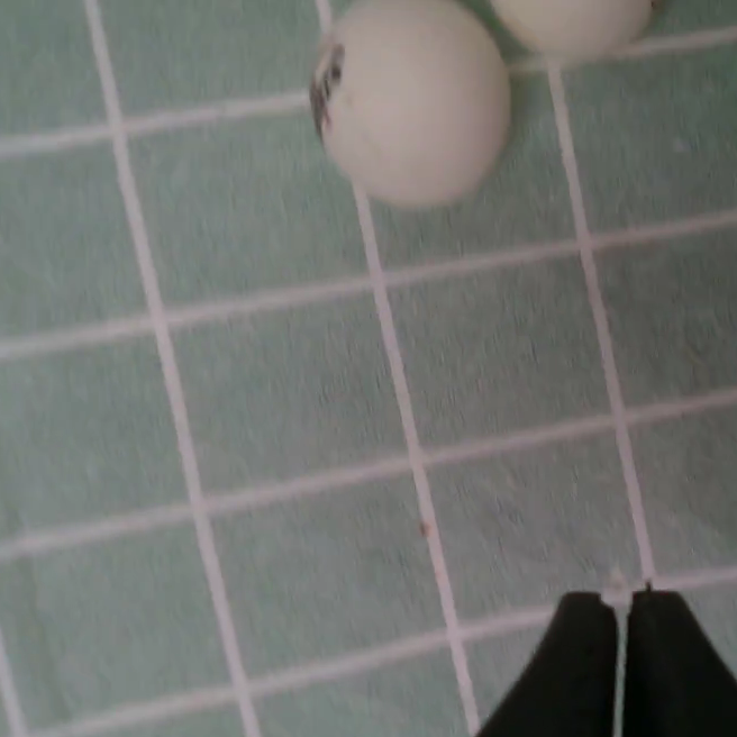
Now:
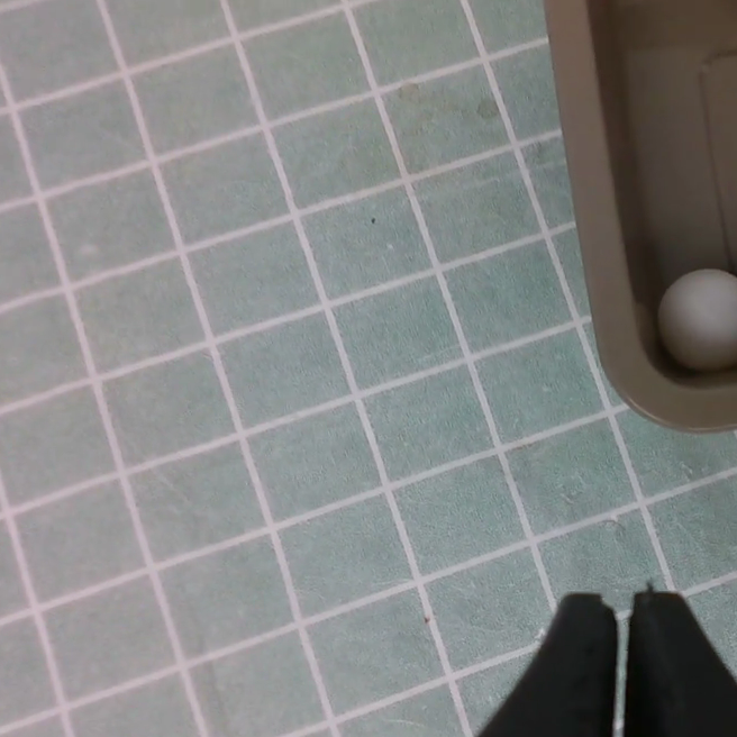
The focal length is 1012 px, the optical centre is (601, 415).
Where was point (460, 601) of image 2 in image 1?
[485, 506]
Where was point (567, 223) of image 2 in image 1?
out of view
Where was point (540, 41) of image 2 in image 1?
out of view
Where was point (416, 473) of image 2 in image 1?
[436, 273]
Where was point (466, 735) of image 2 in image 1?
[469, 731]
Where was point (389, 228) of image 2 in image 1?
out of view
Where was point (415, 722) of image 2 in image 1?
[383, 701]
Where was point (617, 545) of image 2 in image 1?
out of view
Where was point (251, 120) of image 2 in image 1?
out of view
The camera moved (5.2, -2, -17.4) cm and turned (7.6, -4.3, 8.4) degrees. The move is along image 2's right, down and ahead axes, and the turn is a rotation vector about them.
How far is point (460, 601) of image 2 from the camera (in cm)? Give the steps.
Match in image 1: (485, 506)
Lens distortion: small
Corrected for the turn = (485, 506) rotated by (-7.6, 4.3, -8.4) degrees = (584, 653)
Parallax in x = 584 - 460 = 124 px
Pixels from centre = 584 - 601 = -17 px
Depth = (focal length * move right - pixels from centre * move ahead) / parallax = (1012 * 5.2 - (-17) * (-17.4)) / 124 = (5262.4 - 295.8) / 124 = 4966.6 / 124 = 40.1 cm
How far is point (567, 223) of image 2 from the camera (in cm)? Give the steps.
Match in image 1: out of view, so can't triangulate
Estimated depth ~ 42.0 cm
